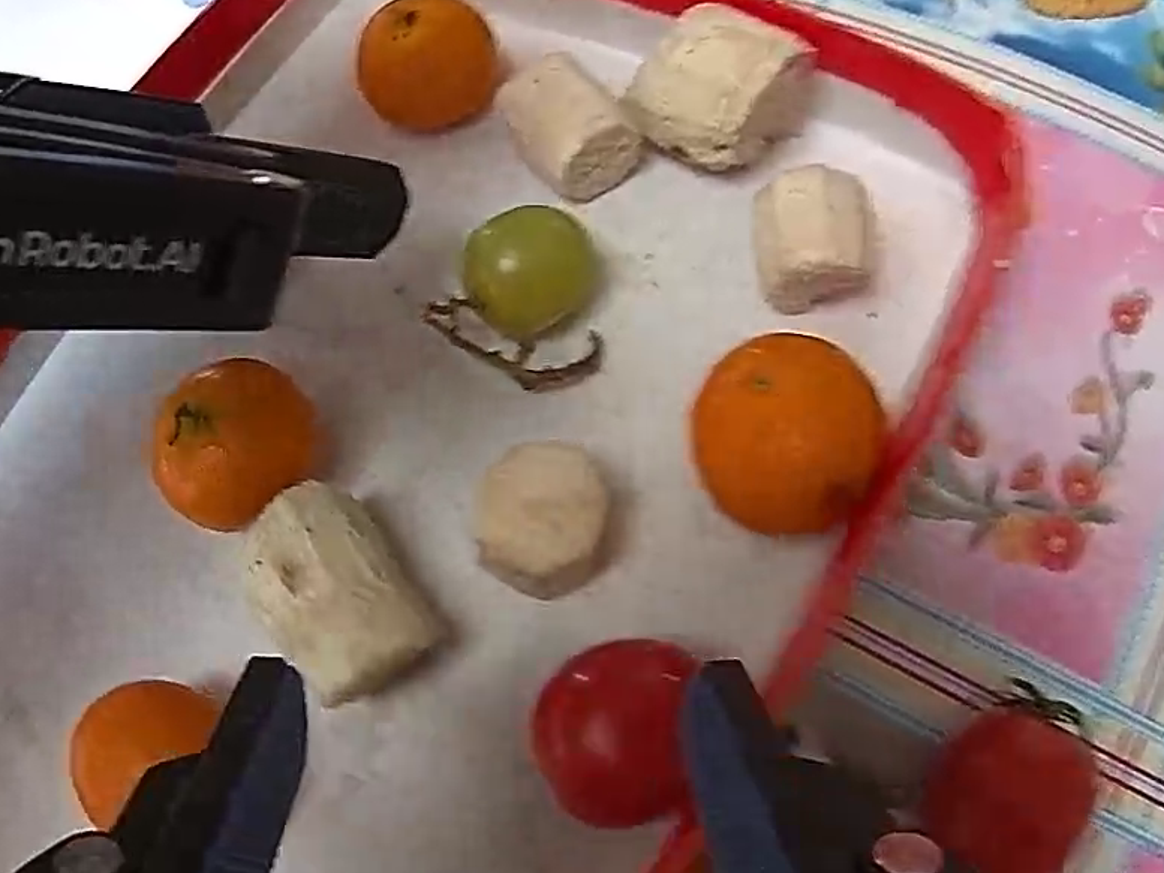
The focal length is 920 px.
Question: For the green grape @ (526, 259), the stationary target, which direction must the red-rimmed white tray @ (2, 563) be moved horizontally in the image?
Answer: right

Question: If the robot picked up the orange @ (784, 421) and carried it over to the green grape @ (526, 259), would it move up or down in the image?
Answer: up

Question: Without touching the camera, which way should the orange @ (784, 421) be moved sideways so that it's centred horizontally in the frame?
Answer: left

